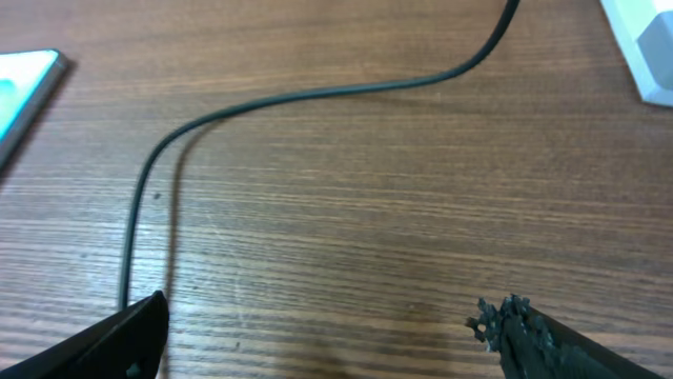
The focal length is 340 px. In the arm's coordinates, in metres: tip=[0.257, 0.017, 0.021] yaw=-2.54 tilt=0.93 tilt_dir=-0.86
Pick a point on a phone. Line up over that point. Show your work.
Phone: pixel (32, 68)
Going straight down, the gripper lands at: (345, 328)
Offset right in the image ~ -0.205 m
Offset up in the image ~ 0.157 m
Image right, in the arm's axes = (cos(yaw), sin(yaw)) = (cos(-2.54), sin(-2.54)) = (-0.824, -0.566)
Image up, in the arm's axes = (-sin(yaw), cos(yaw)) = (0.566, -0.824)
Move = offset right * image right + offset up * image up = -0.205 * (-0.824, -0.566) + 0.157 * (0.566, -0.824) = (0.258, -0.013) m
New position = tip + move = (0.257, 0.017) + (0.258, -0.013) = (0.515, 0.004) m
Length of the move = sqrt(0.258**2 + (-0.013)**2) = 0.258 m
Already lined up (within 0.02 m)? 0.258 >= 0.02, so no
